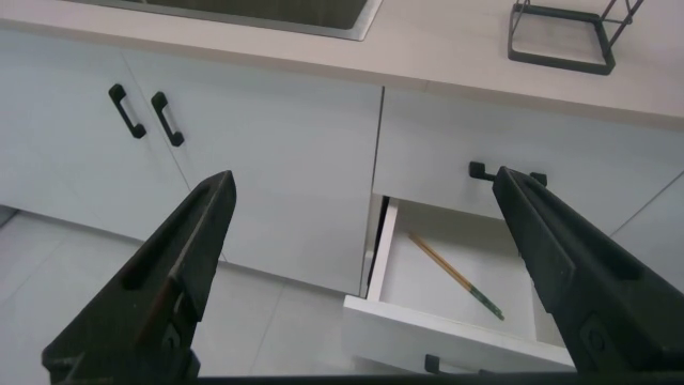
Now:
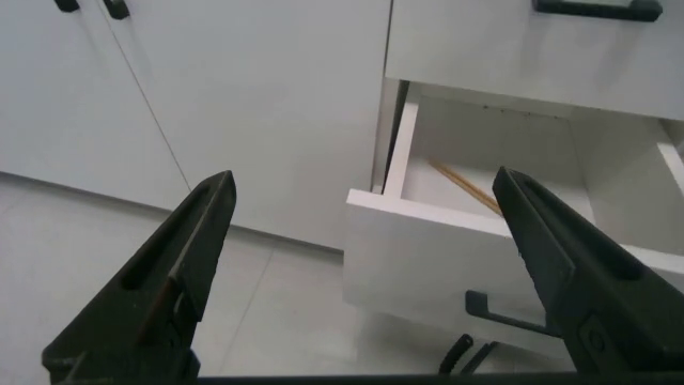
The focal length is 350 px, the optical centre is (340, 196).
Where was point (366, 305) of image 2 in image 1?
[358, 353]
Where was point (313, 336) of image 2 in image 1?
[318, 360]
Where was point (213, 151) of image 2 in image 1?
[240, 223]
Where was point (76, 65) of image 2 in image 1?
[136, 164]
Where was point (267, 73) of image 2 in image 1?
[286, 185]
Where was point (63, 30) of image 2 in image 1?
[131, 145]
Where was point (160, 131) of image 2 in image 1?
hidden
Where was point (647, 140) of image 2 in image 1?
hidden
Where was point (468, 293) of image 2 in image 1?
[427, 356]
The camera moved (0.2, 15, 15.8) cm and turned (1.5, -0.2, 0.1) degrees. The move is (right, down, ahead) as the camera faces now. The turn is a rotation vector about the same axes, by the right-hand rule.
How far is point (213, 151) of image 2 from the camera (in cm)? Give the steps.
In image 1: (240, 223)
Lens distortion: small
Without the rotation = (240, 223) rotated by (-1.5, 0.2, -0.1) degrees = (241, 232)
Shift in y = 232 - 151 = 81 px
Pixels from centre = 232 - 196 = 36 px
Depth = (focal length * move down - pixels from centre * move ahead) / shift = (350 * 15 - 36 * 15.8) / 81 = (5250 - 568.8) / 81 = 4681.2 / 81 = 57.8 cm
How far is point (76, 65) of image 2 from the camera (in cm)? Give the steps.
In image 1: (136, 164)
Lens distortion: small
Without the rotation = (136, 164) rotated by (-1.5, 0.2, -0.1) degrees = (138, 174)
Shift in y = 174 - 65 = 109 px
Pixels from centre = 174 - 196 = -22 px
Depth = (focal length * move down - pixels from centre * move ahead) / shift = (350 * 15 - (-22) * 15.8) / 109 = (5250 - (-347.6)) / 109 = 5597.6 / 109 = 51.4 cm
